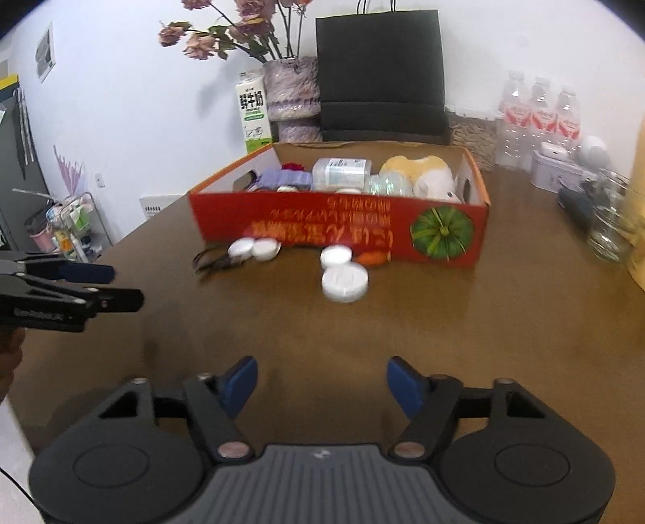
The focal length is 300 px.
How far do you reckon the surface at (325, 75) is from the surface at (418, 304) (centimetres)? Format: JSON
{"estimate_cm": 52.2}
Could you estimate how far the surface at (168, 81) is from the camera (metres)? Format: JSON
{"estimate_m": 0.730}
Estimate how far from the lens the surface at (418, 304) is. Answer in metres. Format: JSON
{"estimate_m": 0.245}
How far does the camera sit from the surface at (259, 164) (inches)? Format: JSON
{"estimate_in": 17.6}
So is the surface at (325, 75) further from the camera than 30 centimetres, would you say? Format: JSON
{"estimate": true}
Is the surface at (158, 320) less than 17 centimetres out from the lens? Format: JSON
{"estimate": false}
